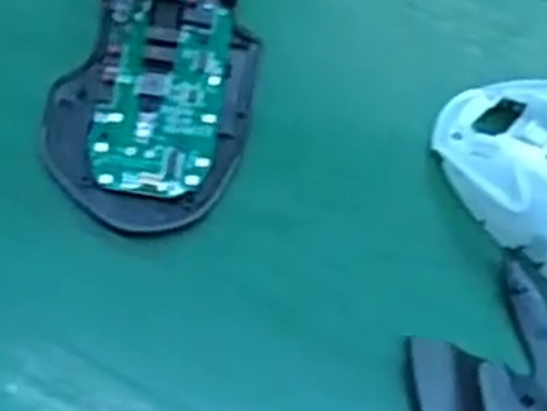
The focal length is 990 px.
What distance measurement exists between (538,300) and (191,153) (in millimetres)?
131

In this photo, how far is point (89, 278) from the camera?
33.9 cm

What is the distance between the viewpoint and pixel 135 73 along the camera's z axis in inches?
14.51

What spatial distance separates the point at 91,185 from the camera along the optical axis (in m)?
0.348

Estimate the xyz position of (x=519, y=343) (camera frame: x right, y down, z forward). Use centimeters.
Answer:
(8.3, 4.6, 34.6)

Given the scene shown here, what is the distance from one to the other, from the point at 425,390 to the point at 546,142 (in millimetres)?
97

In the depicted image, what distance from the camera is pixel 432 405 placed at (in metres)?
0.325

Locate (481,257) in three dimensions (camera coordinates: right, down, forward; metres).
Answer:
(0.073, 0.018, 0.358)

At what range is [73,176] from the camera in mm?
350

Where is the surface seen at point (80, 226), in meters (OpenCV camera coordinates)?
(-0.068, 0.008, 0.344)

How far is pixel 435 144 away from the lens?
377 mm

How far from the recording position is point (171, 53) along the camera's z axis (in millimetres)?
375

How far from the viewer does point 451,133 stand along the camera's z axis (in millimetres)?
376

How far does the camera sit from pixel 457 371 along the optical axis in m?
0.328

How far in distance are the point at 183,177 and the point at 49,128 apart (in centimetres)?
5.5

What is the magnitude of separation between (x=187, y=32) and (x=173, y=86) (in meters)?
0.026

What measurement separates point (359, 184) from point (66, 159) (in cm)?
10.8

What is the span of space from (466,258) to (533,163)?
1.58 inches
